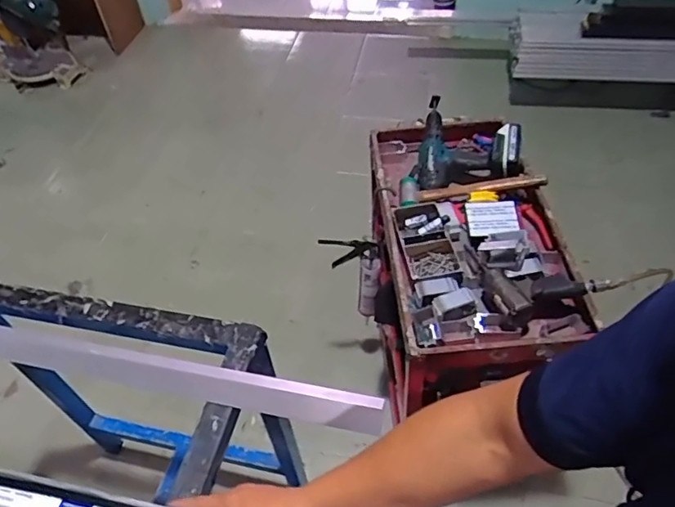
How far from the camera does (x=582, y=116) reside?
2186 millimetres

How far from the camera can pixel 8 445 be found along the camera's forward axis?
5.483 ft

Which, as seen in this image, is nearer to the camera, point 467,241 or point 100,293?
point 467,241

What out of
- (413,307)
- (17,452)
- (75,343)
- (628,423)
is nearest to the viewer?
(628,423)

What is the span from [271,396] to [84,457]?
1.055m

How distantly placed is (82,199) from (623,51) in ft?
7.295

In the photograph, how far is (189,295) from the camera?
2.017 metres

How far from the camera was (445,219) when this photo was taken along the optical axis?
3.591ft

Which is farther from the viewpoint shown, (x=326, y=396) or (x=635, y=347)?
(x=326, y=396)

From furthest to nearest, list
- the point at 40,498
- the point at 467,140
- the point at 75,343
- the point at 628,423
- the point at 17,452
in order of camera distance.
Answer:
the point at 17,452 > the point at 467,140 > the point at 75,343 > the point at 40,498 > the point at 628,423

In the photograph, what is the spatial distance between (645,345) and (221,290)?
5.850ft

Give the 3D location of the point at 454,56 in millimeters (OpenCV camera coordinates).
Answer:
(563, -947, 2529)

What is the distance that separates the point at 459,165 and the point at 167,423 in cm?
98.8

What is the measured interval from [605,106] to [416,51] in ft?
3.012

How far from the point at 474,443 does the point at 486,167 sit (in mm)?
845

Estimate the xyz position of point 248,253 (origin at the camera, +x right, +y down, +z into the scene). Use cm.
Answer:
(-33.8, 0.2, 201.0)

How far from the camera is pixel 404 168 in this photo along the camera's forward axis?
4.263ft

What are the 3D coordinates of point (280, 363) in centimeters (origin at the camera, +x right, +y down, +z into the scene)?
(-18.3, 35.4, 169.7)

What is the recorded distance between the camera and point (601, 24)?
1.896m

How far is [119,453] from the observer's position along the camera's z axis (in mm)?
1533

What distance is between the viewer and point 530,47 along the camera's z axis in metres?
2.069

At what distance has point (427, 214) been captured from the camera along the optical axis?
3.688 feet

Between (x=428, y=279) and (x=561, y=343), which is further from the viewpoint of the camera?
(x=428, y=279)
